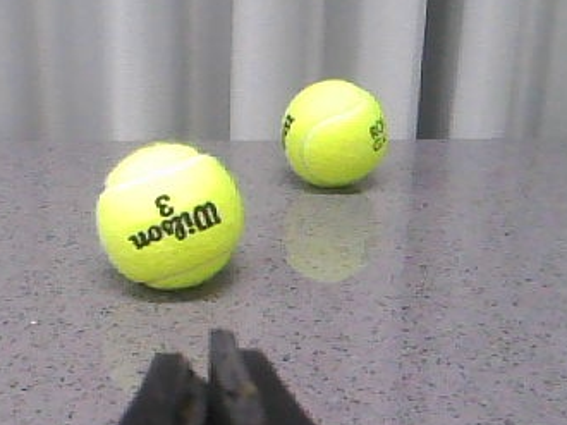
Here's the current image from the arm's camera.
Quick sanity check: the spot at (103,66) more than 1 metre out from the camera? no
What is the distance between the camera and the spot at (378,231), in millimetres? 482 millimetres
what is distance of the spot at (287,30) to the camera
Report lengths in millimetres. 656 millimetres
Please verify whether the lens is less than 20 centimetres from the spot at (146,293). no
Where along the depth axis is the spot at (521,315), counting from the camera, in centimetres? 38.5 centimetres
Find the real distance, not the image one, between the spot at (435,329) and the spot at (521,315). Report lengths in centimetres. 4.3 centimetres
